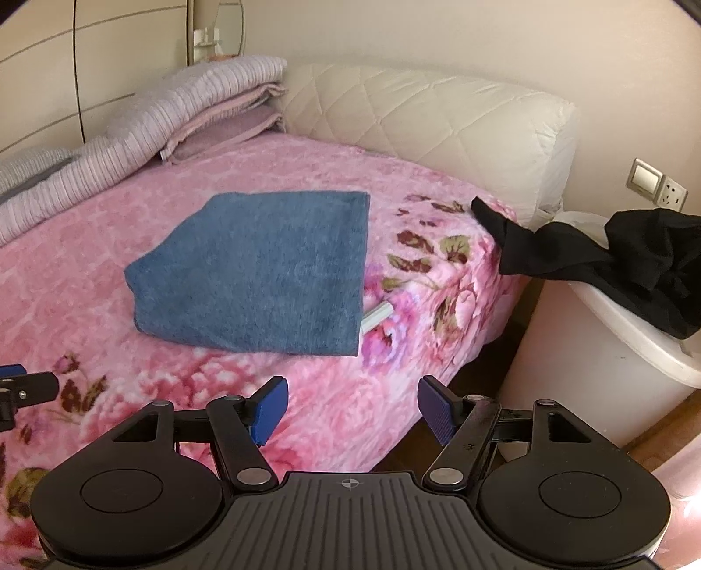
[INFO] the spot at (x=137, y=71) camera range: 138.8 cm
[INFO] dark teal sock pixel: dark teal sock not found
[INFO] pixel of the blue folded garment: (x=263, y=272)
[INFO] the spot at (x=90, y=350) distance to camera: 29.5 cm
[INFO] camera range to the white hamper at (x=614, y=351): 38.7 cm
